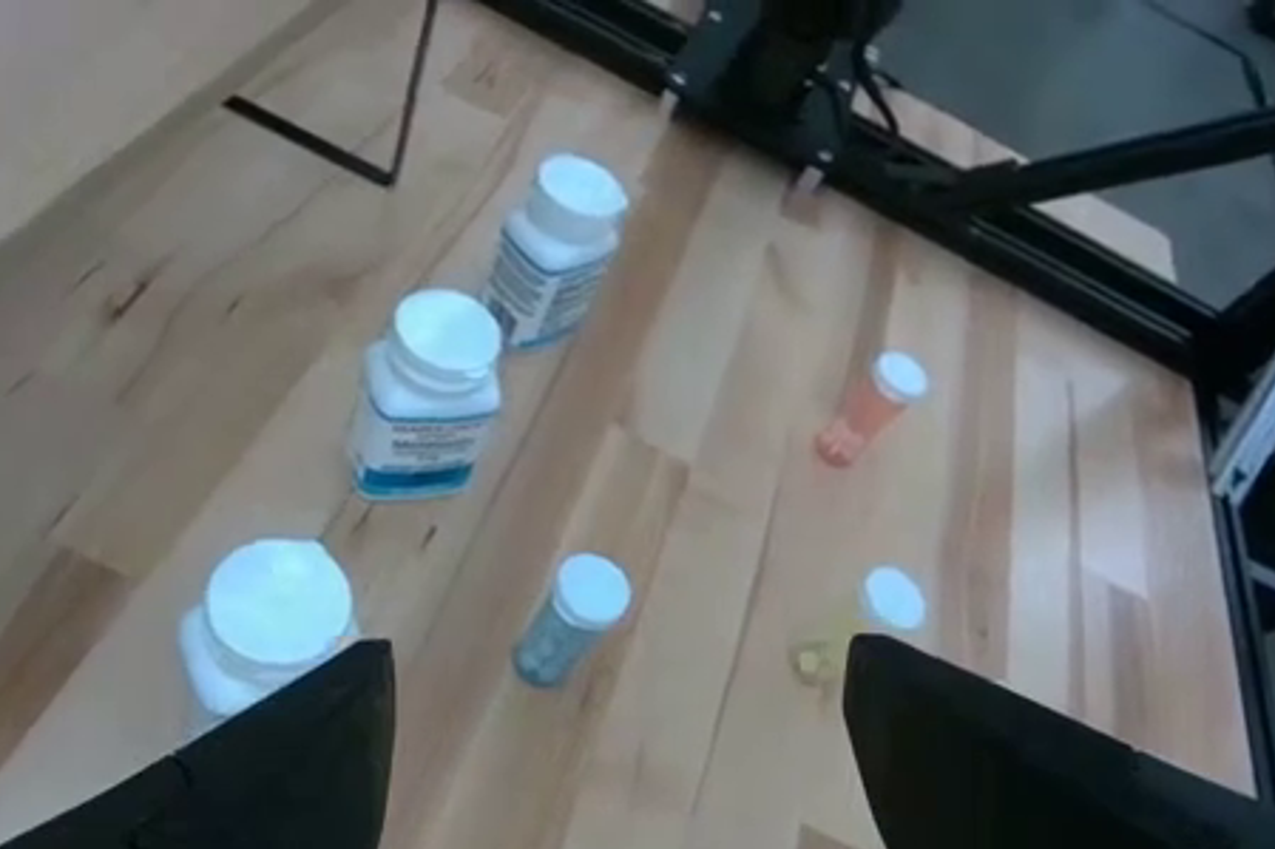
Before the grasp: does the small bottle located at <563, 239> fit within a 7 cm grip aperture?
(A) No
(B) Yes
(B)
I'm curious how wide the white cap located at <589, 580> is. [cm] No need to be exact.
3 cm.
Which one is less deep in the scene, the white cap located at <589, 580> or the small bottle located at <563, 239>?
(A) the white cap
(B) the small bottle
(A)
